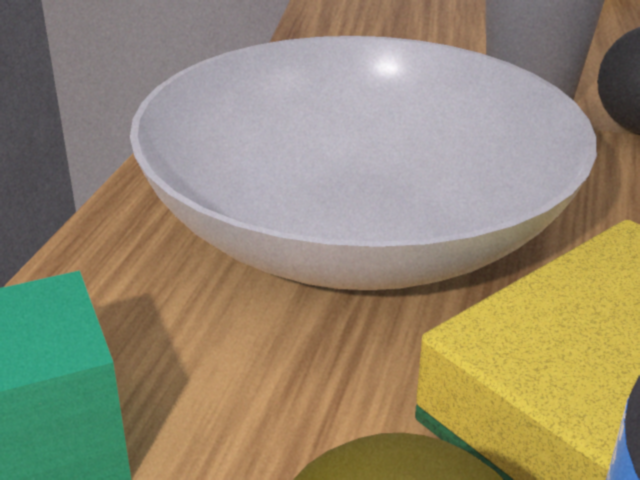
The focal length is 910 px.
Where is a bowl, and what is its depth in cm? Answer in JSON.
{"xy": [362, 158], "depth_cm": 44.6}
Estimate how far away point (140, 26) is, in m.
2.360
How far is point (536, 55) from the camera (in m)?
0.469
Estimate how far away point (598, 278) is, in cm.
31.0
